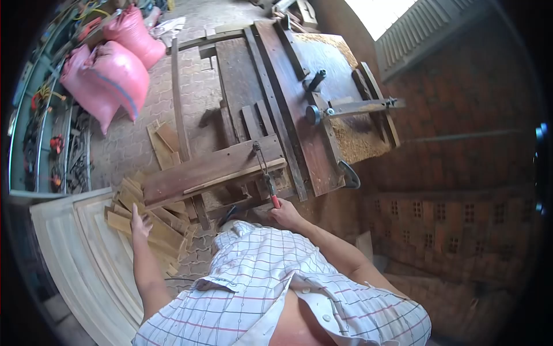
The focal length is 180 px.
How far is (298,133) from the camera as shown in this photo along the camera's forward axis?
0.682 meters

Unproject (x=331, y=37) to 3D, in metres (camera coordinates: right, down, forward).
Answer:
(0.322, -0.788, 0.807)

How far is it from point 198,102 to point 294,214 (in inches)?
52.71

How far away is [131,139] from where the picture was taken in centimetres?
122.5

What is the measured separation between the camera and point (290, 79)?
0.693 meters

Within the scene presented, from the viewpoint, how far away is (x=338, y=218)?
1.521 meters

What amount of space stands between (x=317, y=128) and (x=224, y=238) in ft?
1.759

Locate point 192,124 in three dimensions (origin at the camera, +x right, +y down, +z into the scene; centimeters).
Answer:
(-71.1, -37.4, 133.4)

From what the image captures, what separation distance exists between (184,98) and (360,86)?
138.6 cm

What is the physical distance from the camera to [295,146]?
701 mm

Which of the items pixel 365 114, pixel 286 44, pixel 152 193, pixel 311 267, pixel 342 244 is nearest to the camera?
pixel 311 267

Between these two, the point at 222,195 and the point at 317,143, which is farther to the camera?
the point at 222,195

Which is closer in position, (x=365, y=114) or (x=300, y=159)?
(x=300, y=159)

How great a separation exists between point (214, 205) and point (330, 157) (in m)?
0.992

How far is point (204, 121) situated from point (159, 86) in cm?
67.8

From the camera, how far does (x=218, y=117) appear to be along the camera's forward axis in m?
1.348

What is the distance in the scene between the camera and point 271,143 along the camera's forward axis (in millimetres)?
651

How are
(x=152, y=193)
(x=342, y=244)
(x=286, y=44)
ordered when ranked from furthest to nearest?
(x=286, y=44)
(x=152, y=193)
(x=342, y=244)

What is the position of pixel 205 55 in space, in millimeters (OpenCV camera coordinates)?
(-381, -602, 742)

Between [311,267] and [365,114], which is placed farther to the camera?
[365,114]

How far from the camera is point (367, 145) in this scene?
2.493 feet

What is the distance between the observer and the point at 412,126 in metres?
1.083

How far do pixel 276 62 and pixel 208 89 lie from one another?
37.90 inches
